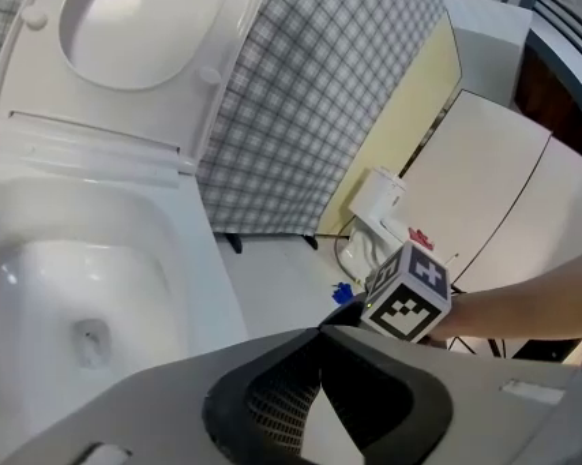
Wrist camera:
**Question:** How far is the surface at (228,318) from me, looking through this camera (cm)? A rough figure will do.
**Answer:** 19 centimeters

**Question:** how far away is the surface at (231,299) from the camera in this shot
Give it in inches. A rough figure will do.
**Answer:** 8 inches

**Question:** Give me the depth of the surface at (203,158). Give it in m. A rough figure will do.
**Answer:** 0.63 meters

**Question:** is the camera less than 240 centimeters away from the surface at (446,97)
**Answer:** Yes

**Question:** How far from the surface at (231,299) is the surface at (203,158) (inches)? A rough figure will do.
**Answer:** 23 inches

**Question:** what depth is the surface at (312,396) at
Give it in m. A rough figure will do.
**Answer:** 0.10 meters

